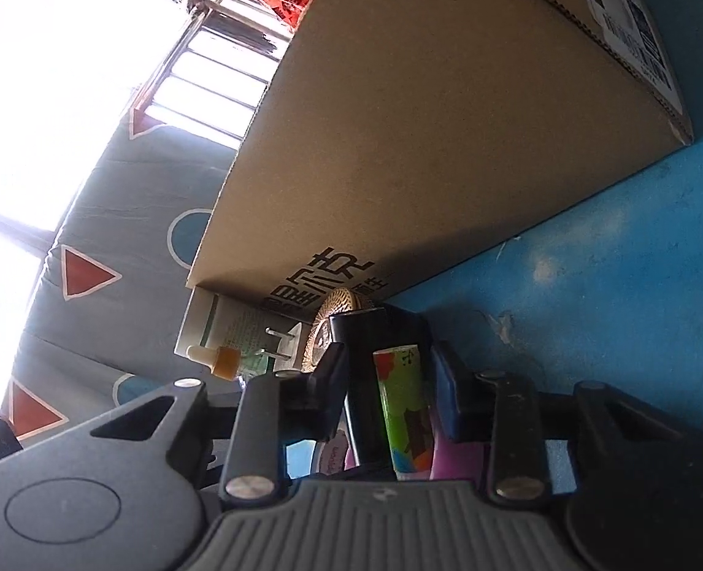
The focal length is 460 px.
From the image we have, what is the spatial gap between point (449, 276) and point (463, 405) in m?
0.134

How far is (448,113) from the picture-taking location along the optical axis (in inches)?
4.81

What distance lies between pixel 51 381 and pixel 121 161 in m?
0.769

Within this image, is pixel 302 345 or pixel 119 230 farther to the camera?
pixel 119 230

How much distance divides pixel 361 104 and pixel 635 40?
0.287ft

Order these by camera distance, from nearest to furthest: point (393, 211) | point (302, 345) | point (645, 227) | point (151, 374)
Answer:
point (645, 227) → point (393, 211) → point (302, 345) → point (151, 374)

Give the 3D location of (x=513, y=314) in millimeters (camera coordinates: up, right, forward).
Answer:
(-12, 63, 171)

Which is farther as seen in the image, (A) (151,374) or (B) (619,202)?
(A) (151,374)

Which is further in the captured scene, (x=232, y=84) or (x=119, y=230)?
(x=232, y=84)

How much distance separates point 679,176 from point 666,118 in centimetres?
2.1

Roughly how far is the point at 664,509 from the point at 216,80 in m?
1.951

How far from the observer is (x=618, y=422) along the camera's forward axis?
76 mm

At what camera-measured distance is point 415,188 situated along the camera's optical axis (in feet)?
0.531

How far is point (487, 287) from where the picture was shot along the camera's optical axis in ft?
0.631

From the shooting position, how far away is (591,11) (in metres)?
0.091

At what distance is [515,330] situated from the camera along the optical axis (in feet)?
0.547

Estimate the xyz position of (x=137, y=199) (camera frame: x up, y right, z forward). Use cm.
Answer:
(27.6, -72.5, 140.6)

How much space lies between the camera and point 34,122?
59.86 inches

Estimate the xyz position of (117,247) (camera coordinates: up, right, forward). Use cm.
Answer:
(10.9, -75.9, 134.6)

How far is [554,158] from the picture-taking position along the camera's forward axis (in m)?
0.131

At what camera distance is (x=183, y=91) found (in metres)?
1.613

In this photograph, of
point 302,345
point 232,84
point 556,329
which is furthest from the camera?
point 232,84

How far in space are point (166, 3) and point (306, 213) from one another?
2337 millimetres
